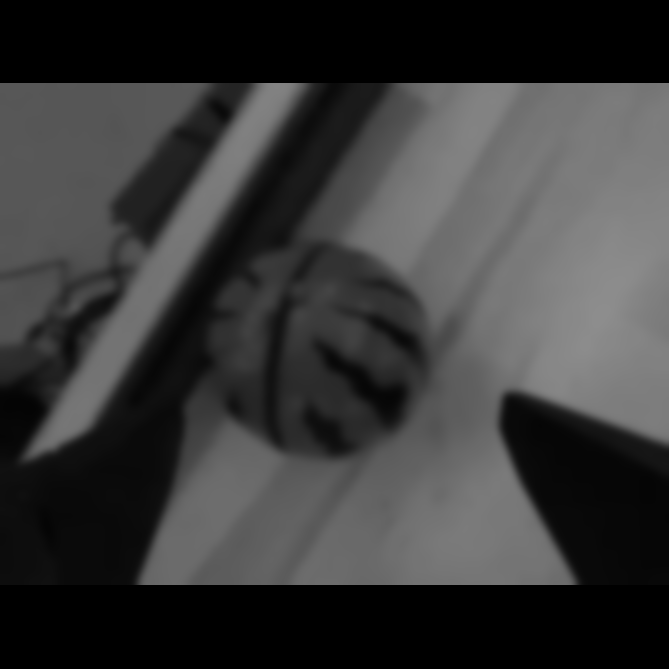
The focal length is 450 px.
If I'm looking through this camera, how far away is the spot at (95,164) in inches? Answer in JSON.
{"answer_in": 39.5}
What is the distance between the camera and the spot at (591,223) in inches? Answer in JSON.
{"answer_in": 6.2}
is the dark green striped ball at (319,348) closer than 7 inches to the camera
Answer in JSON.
{"answer": true}
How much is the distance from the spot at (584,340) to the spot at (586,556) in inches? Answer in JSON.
{"answer_in": 3.6}
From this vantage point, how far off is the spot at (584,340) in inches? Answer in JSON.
{"answer_in": 6.2}
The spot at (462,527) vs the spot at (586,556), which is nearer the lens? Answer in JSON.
{"answer": "spot at (586,556)"}
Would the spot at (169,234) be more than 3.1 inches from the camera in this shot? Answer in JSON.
{"answer": true}
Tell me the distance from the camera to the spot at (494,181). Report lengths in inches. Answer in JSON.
{"answer_in": 6.3}
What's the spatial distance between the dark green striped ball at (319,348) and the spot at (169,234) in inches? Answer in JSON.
{"answer_in": 3.3}
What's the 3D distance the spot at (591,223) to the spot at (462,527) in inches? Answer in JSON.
{"answer_in": 4.4}
